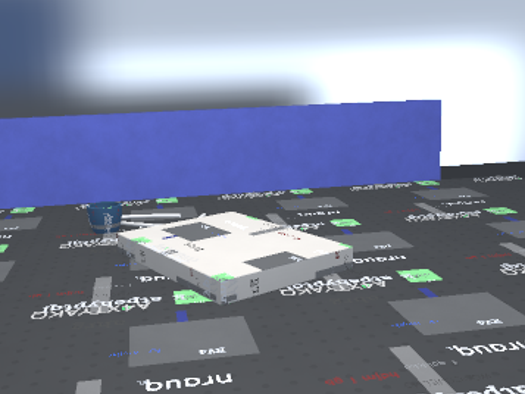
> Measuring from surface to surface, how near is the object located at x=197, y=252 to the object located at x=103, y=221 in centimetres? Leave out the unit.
9.3
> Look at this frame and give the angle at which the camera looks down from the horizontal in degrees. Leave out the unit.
12
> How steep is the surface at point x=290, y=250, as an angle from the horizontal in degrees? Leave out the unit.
0
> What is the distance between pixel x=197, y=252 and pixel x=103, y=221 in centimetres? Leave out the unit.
24.3
